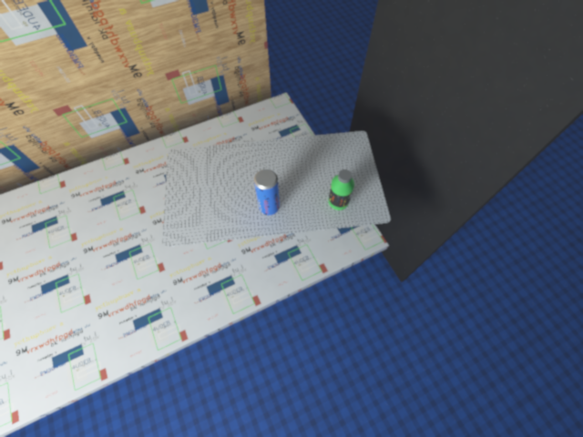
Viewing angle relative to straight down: 27 degrees
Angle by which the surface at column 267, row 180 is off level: 1 degree
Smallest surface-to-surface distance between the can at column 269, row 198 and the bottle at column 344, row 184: 12.6 cm
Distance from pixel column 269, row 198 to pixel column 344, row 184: 17.7 cm
